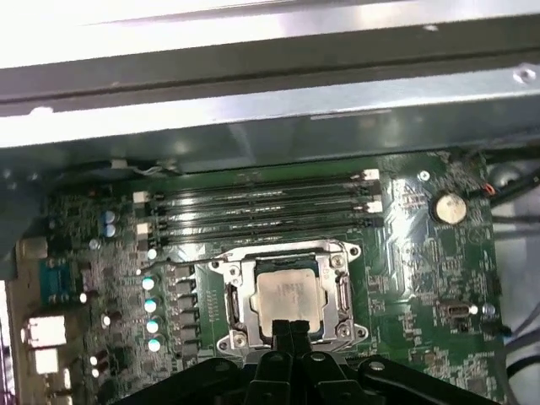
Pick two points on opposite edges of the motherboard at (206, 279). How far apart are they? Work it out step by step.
Physical span ≈ 30.6 cm
Edges: (36, 282), (496, 275)
Apparent span = sqrt((496 - 36)^2 + (282 - 275)^2) = 460 px
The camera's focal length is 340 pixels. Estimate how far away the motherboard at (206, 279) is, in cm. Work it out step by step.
Depth = focal length * physical span / apparent span = 340 * 30.6 / 460 = 22.6 cm
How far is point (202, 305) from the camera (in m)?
0.227
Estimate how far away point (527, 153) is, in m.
0.239
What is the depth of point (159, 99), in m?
0.079
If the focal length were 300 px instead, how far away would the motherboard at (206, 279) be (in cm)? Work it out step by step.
Depth = focal length * physical span / apparent span = 300 * 30.6 / 460 = 20.0 cm
